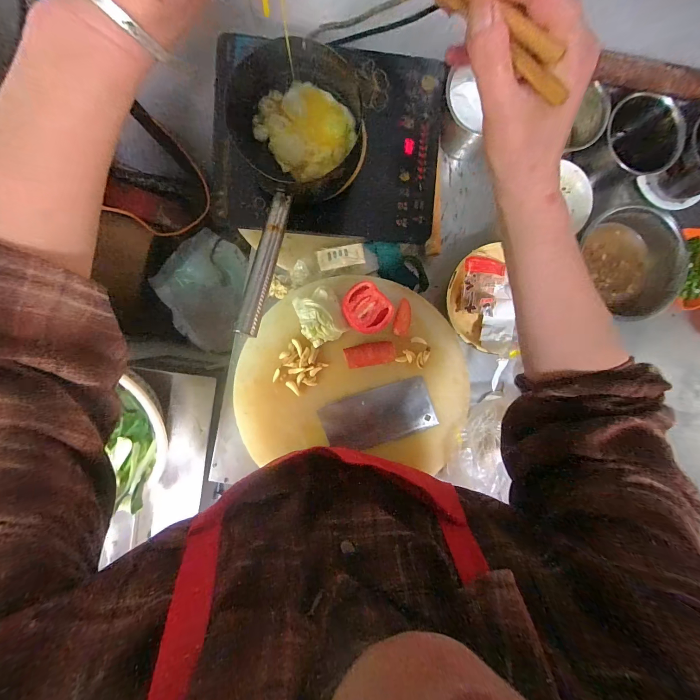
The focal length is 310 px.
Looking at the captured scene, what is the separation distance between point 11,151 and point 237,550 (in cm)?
26.4

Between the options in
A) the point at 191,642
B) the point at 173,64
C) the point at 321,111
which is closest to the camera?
the point at 191,642

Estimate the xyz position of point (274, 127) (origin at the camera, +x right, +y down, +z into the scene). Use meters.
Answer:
(-0.115, -0.340, 0.475)

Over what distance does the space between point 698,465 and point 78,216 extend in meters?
1.169

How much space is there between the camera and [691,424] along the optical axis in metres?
0.680

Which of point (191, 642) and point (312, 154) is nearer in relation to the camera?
point (191, 642)

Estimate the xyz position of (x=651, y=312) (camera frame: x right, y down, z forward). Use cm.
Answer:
(55.5, -7.0, 57.4)

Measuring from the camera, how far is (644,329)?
0.594 metres

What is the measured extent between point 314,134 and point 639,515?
0.573 m

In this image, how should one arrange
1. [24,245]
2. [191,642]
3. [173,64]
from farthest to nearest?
[173,64]
[24,245]
[191,642]

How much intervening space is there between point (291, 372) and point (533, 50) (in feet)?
1.497

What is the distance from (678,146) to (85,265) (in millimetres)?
825

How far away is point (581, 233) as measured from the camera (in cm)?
55.5

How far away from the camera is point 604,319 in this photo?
23.8 centimetres

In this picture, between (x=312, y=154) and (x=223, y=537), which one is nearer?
(x=223, y=537)

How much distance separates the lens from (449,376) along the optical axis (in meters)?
0.557

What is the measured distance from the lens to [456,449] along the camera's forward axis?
551mm

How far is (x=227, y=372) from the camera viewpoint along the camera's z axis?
58.9 centimetres

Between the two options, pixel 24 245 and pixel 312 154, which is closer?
pixel 24 245

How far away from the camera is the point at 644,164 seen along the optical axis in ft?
1.807

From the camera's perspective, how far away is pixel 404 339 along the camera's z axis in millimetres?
538

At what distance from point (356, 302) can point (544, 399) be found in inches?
11.47

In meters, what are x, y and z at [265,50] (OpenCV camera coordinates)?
(-0.120, -0.425, 0.442)
